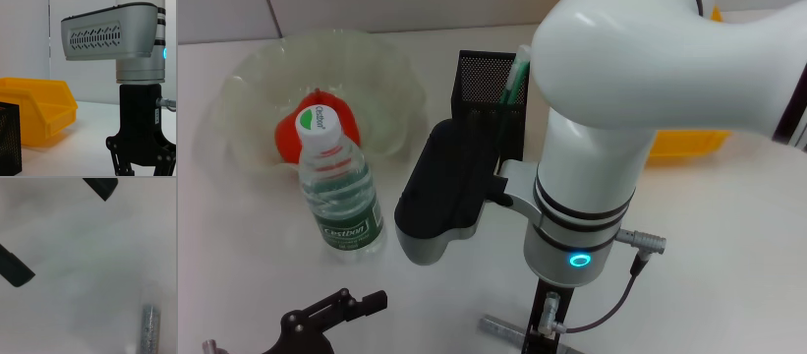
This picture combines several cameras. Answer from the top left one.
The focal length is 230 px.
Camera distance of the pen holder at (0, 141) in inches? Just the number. 13.2
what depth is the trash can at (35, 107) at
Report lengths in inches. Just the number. 17.1
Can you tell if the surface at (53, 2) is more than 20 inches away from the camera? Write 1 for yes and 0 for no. 1
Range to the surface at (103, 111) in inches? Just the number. 29.5
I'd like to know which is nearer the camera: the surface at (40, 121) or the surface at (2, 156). surface at (2, 156)
